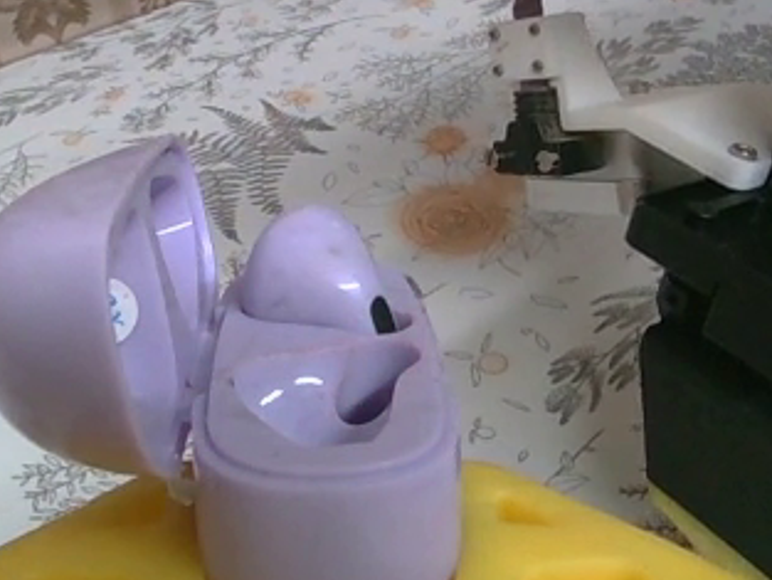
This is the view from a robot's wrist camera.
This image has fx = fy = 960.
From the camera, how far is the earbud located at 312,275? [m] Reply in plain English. In camera coordinates, the earbud located at 312,275 has a depth of 0.089 meters.
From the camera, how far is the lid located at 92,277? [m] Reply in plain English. In camera coordinates, the lid located at 92,277 has a depth of 0.065 meters.
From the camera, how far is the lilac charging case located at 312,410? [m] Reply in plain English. In camera coordinates, the lilac charging case located at 312,410 has a depth of 0.077 meters.
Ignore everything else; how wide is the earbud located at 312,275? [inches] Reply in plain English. The real width of the earbud located at 312,275 is roughly 0.5 inches.
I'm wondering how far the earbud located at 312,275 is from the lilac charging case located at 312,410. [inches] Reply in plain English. Straight-line distance, the lilac charging case located at 312,410 to the earbud located at 312,275: 0.6 inches.
